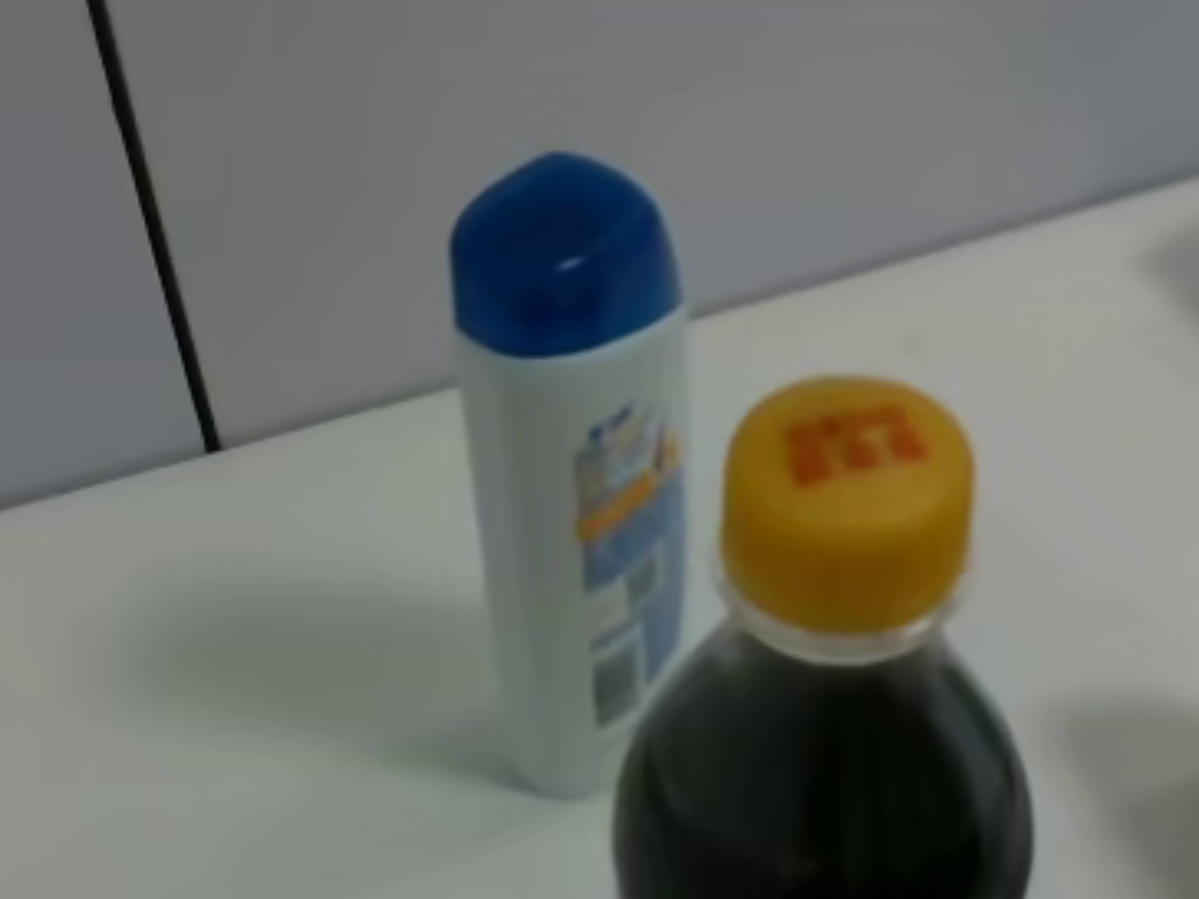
[INFO] breadth of the shampoo bottle: 4.4 centimetres
